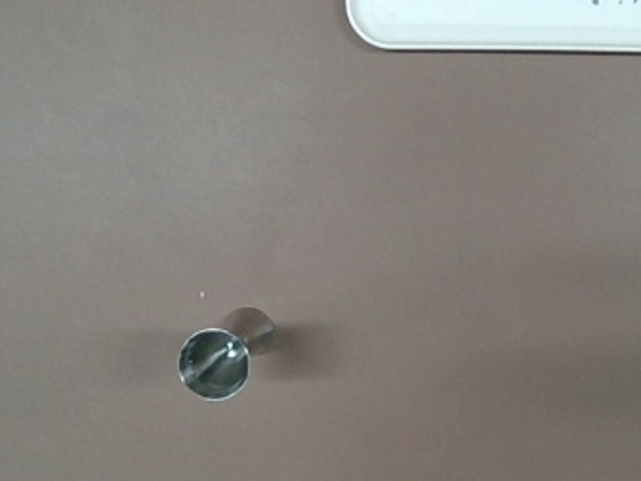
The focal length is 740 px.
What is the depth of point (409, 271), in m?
0.59
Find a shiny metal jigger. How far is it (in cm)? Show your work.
Position in the image: (214, 359)
Opposite edges: (204, 329), (249, 373)
Apparent span = sqrt((249 - 204)**2 + (373 - 329)**2) = 63 px
True span ~ 4.2 cm
Depth = focal length * true span / apparent span = 740 * 4.2 / 63 = 49.3 cm
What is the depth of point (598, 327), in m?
0.60
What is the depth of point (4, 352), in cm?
59.5
